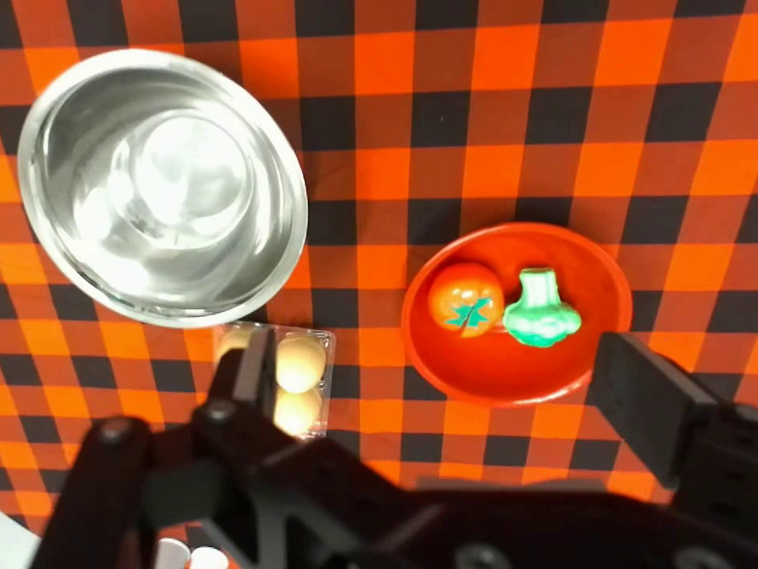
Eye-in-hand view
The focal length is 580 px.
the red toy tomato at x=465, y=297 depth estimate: 44 cm
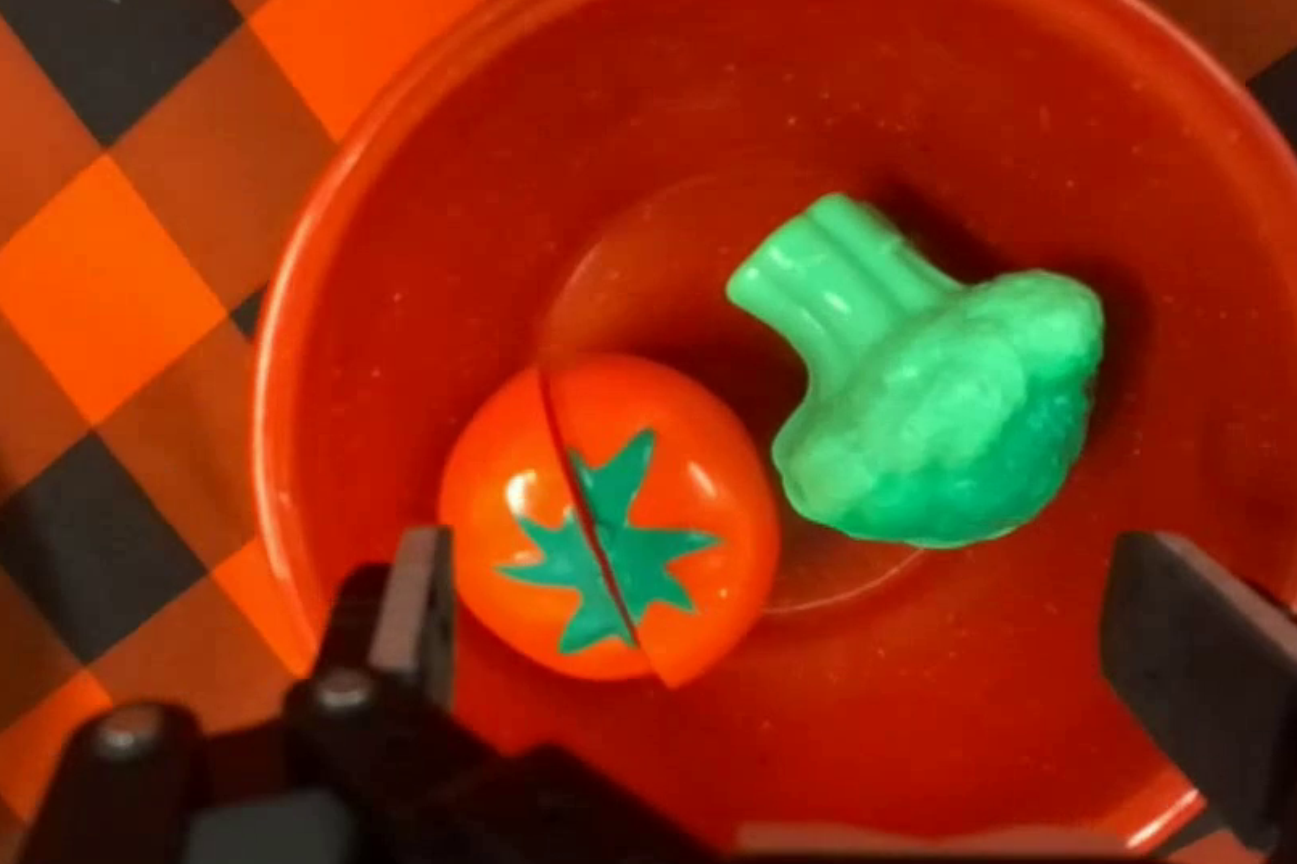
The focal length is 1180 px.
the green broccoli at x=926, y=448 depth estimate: 18 cm
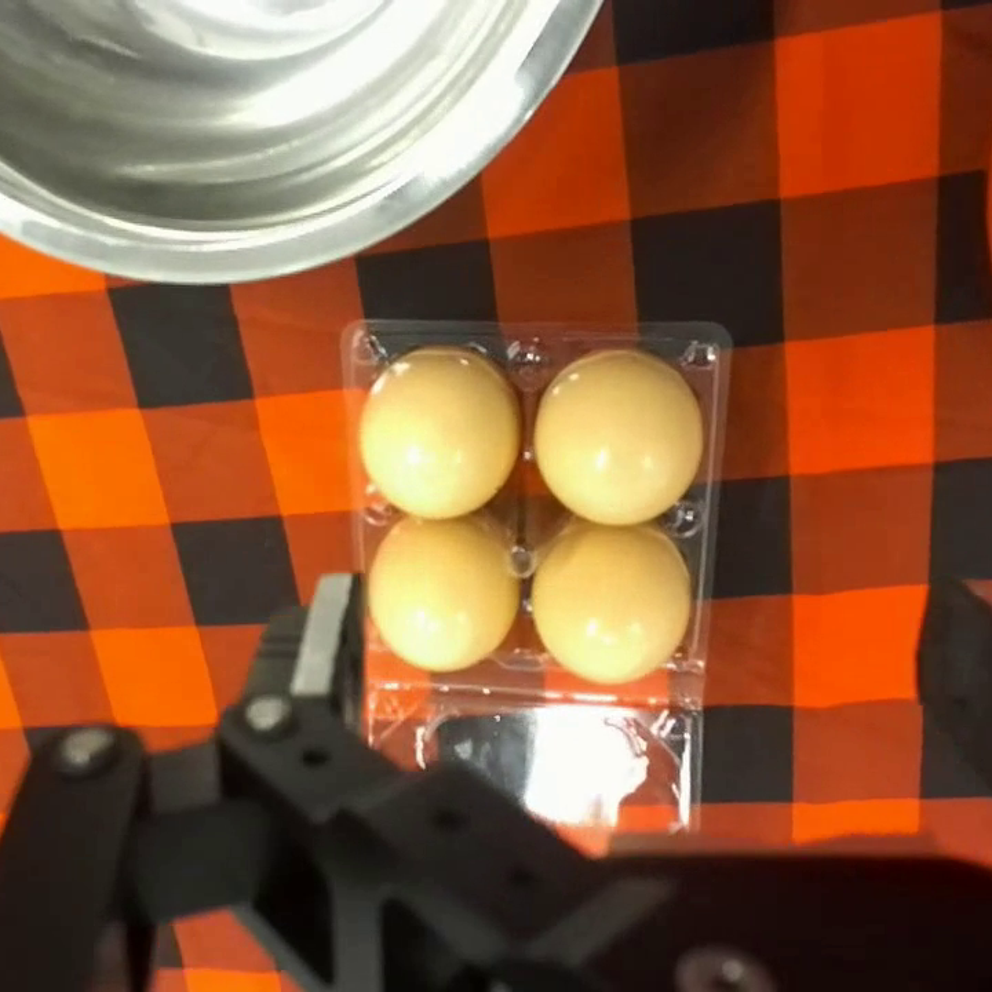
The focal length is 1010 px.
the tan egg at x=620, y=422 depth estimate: 25 cm
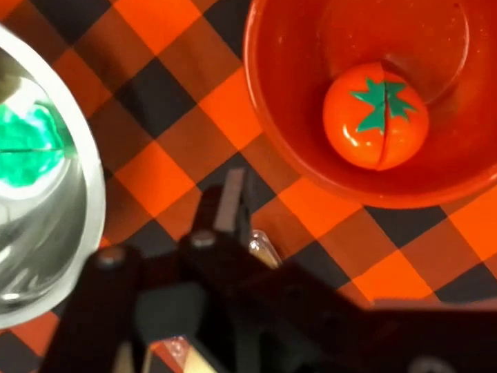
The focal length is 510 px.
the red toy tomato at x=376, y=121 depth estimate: 27 cm
